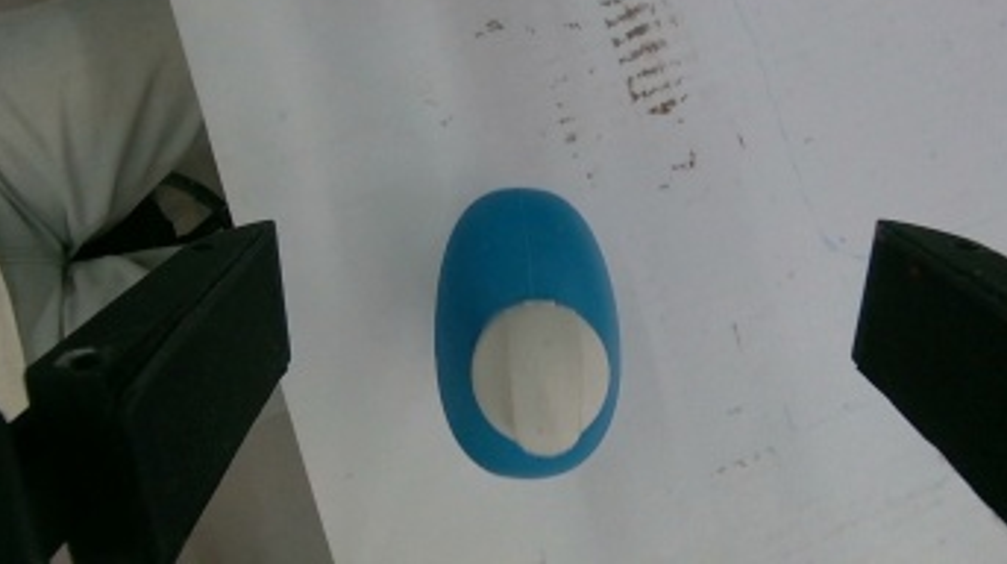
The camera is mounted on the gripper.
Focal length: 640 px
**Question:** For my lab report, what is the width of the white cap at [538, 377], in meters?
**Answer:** approx. 0.032 meters

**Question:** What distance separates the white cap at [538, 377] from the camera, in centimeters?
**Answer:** approx. 14.3 centimeters

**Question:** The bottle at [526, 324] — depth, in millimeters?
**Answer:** approx. 150 millimeters

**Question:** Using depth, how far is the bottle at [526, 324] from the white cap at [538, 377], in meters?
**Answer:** approx. 0.013 meters

